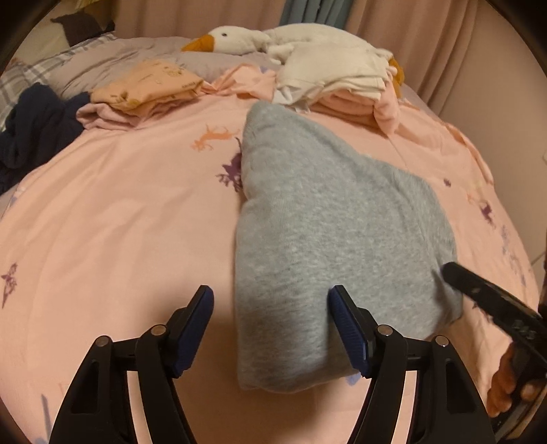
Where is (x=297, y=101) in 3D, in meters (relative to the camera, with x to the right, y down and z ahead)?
(0.050, -0.268, 0.362)

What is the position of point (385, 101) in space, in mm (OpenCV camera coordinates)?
(229, -269, 319)

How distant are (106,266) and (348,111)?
499 millimetres

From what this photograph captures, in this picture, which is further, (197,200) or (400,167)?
(400,167)

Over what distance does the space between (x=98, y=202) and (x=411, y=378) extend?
0.351 metres

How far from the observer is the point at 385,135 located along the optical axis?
0.401 meters

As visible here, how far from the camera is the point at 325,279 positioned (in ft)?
0.378

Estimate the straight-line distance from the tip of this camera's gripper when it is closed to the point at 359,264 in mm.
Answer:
61

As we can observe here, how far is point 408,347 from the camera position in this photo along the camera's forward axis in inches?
2.49

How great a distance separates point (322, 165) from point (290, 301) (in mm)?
113

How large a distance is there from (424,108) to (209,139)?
111.9 centimetres

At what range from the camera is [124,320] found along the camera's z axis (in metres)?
0.116

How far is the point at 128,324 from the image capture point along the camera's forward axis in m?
0.115

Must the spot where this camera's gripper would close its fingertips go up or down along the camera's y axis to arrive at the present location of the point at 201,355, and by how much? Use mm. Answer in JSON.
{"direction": "down", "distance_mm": 46}

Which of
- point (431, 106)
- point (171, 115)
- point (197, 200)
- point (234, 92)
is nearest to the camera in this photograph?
point (197, 200)

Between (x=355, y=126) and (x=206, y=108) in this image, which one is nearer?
(x=206, y=108)

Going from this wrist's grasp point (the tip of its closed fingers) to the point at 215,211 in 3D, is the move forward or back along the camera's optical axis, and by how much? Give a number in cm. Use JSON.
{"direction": "forward", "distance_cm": 6.3}

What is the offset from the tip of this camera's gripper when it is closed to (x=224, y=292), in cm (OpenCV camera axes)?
(-3.5, 0.7, 1.6)

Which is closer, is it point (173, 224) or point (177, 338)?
point (177, 338)

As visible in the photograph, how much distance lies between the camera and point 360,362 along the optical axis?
64 mm

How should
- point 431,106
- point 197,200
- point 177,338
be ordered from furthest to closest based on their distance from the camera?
point 431,106
point 197,200
point 177,338

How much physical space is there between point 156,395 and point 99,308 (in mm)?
127

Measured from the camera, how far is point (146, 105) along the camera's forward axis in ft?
0.804

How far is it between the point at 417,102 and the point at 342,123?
0.830m

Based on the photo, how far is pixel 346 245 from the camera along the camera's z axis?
0.442 feet

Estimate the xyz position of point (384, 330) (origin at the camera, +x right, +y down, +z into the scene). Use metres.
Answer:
(0.046, 0.039, 0.071)

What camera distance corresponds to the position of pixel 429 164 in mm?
383
